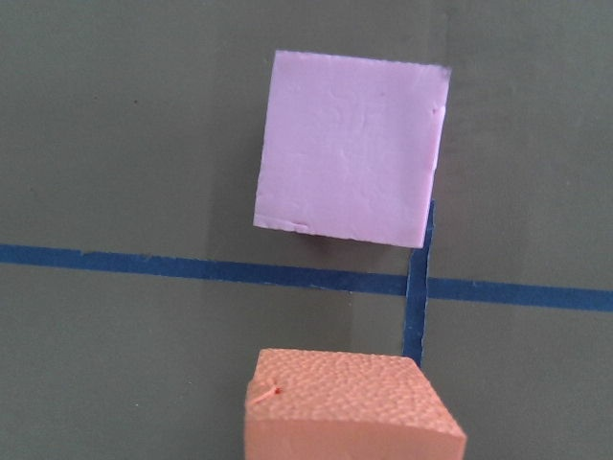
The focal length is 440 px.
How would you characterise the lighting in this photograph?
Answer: The lighting is fairly dim and soft, without harsh shadows.
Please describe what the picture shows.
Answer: The picture shows a lilac-pink block near crossing blue lines on a grey surface, with an orange, textured, block-like object at the bottom edge.
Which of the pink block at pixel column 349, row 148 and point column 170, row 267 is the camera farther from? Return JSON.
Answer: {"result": "point column 170, row 267"}
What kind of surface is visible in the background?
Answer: It is a flat, dark grey surface marked with blue strips.
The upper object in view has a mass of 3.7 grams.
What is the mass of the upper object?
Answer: The mass of the upper object is 3.7 grams.
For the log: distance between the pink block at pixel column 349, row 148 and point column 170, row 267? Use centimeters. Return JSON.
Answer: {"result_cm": 11.0}
